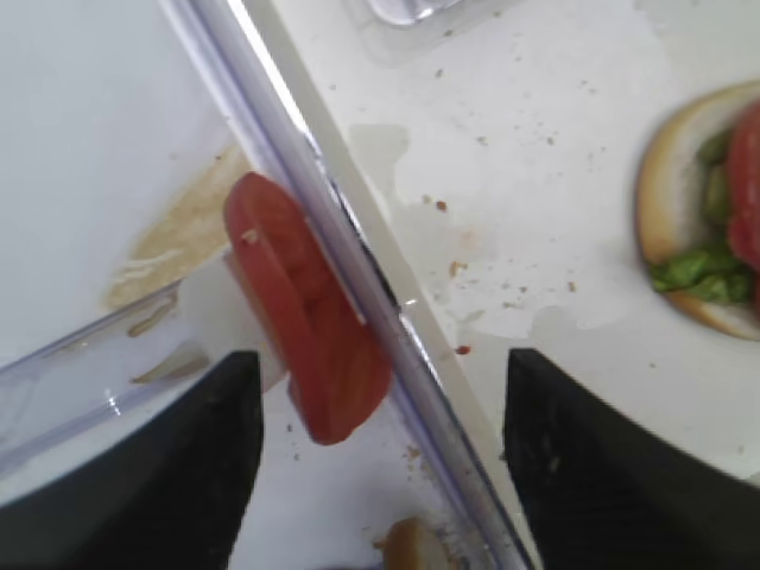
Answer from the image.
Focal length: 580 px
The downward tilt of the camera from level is 77°.
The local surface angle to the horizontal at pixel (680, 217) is 17°.
